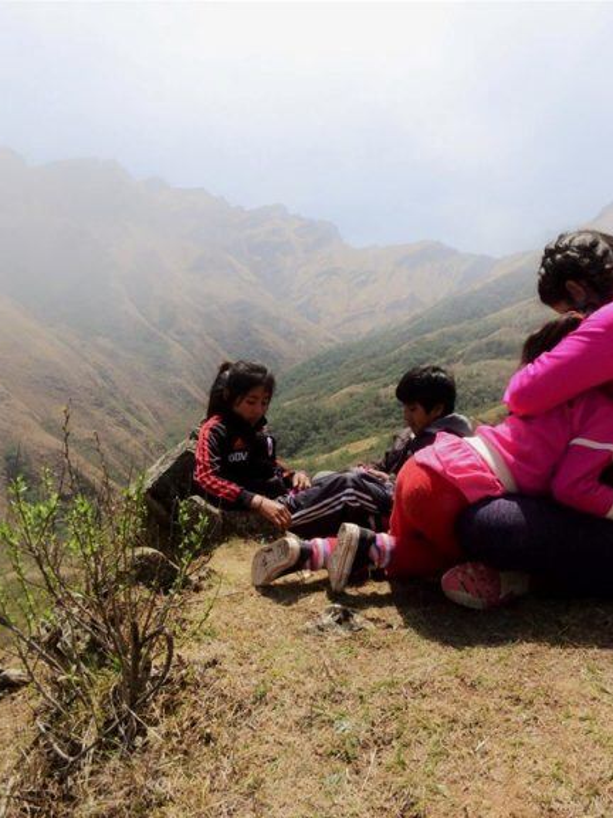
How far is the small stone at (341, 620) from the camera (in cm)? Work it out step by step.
Endpoints: (309, 623), (366, 627)
Actual size ≈ 29.7 cm
Apparent size = √((366 - 309)² + (627 - 623)²) = 57 px
Focal length ≈ 600 px
Distance = focal length · actual size / apparent size = 600 · 29.7 / 57 = 312.6 cm
